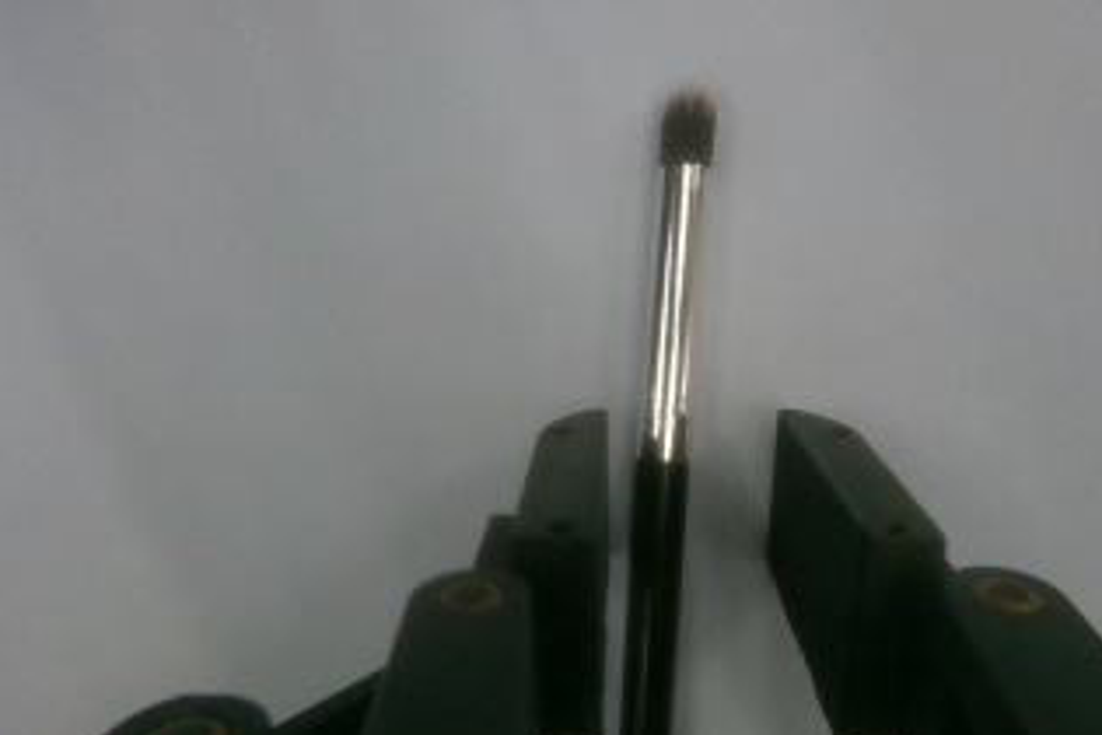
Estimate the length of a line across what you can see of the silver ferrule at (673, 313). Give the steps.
Real size ≈ 4.1 cm
Edges: (662, 460), (686, 167)
Apparent size = √((686 - 662)² + (460 - 167)²) = 294 px
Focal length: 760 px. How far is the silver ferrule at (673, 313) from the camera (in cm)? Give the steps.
Depth = focal length × real size / apparent size = 760 × 4.1 / 294 = 10.6 cm
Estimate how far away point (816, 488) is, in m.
0.080
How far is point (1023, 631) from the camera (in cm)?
6.2
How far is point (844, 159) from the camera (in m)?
0.107
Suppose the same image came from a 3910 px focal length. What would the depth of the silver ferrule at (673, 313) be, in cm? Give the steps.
Depth = focal length × real size / apparent size = 3910 × 4.1 / 294 = 54.5 cm
